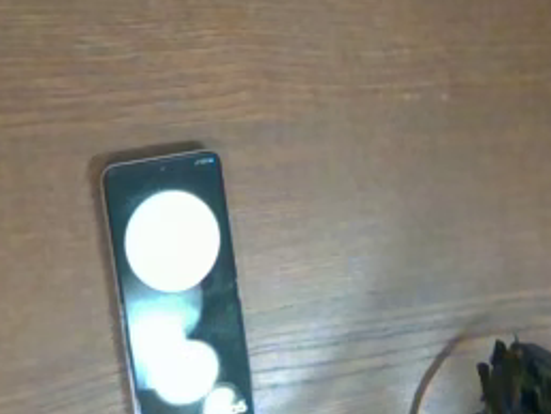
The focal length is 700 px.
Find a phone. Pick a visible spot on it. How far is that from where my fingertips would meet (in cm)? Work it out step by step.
Where the fingertips would meet: at (171, 374), depth ≈ 9.5 cm
Phone: at (161, 190), depth ≈ 39.0 cm
Forward = object depth - fingertip depth = 39.0 - 9.5 = 29.5 cm
Right of the fingertips ≈ -0.9 cm
Down from the fingertips ≈ 0.1 cm
Total distance = √(forward² + right² + down²) = √(29.5² + (-0.9)² + 0.1²) = 29.5 cm
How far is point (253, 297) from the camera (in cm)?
41.4
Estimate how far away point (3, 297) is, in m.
0.365
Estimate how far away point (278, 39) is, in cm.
42.8
